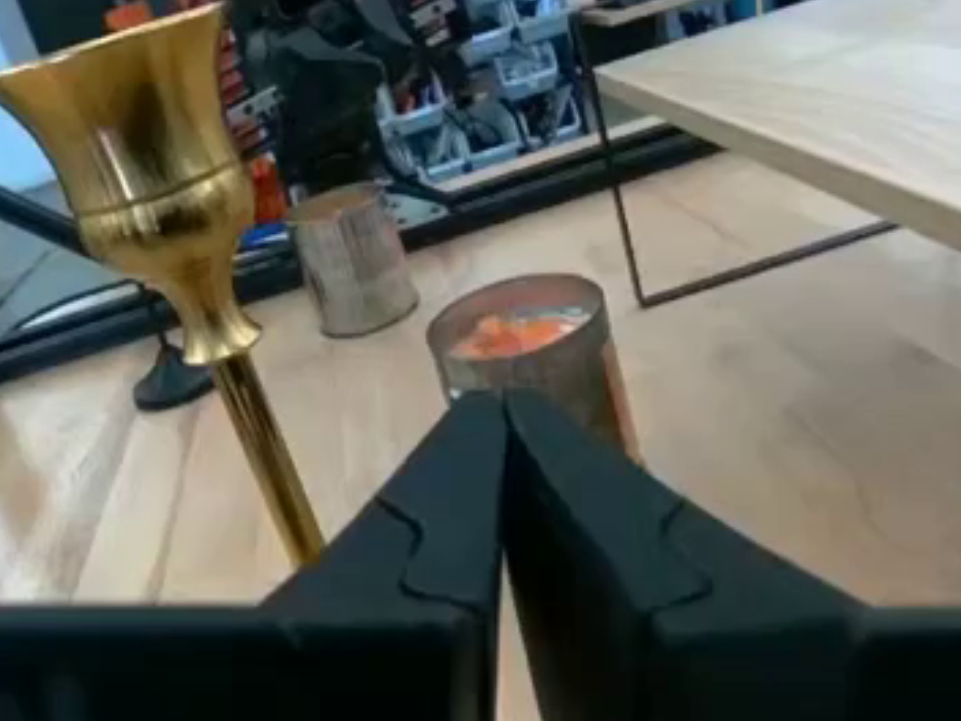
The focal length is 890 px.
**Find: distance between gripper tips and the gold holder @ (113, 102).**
That's about 2.4 inches.

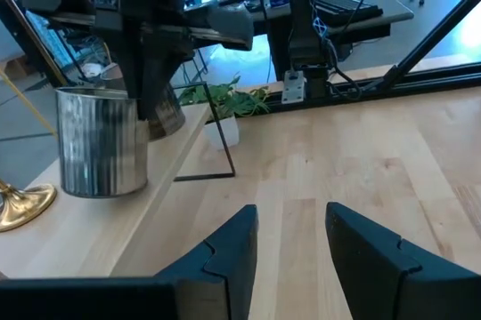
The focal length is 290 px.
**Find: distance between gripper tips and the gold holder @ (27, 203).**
That's about 12.5 inches.

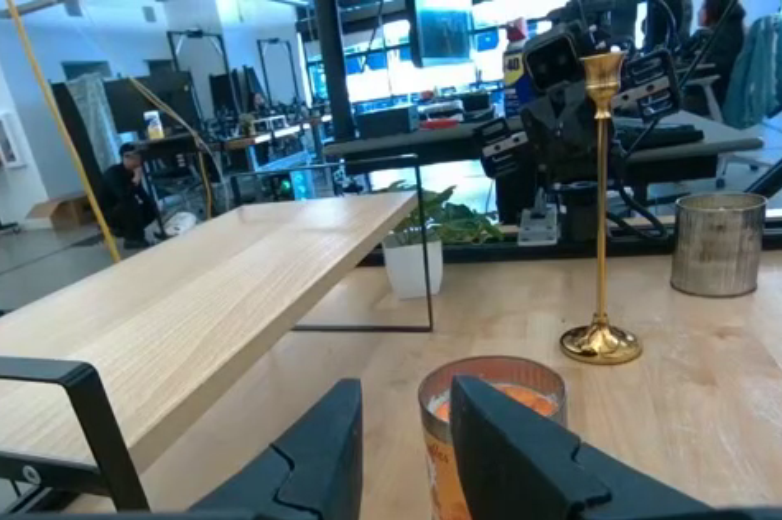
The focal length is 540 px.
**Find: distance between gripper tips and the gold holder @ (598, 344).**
That's about 15.6 inches.

